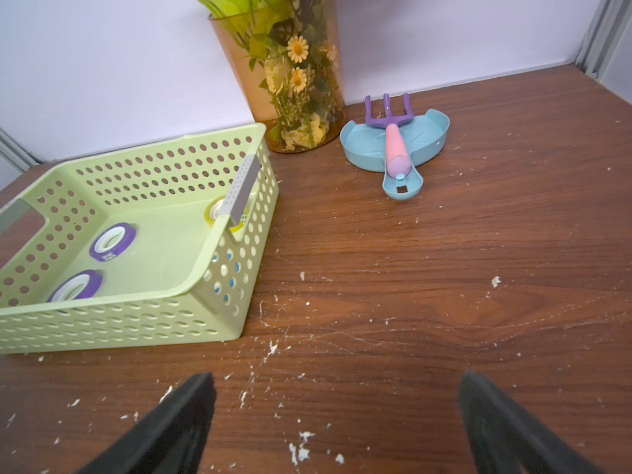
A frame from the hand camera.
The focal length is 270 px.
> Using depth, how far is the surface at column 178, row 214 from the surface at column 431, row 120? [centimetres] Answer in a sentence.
The distance is about 38.8 centimeters.
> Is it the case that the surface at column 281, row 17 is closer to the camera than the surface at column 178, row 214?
yes
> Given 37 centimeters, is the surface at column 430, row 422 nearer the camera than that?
yes
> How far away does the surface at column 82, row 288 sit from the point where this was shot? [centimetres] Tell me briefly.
About 32.0 centimeters.
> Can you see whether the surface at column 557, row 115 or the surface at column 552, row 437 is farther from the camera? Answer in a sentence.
The surface at column 557, row 115 lies farther out.
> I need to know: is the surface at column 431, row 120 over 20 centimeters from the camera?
yes
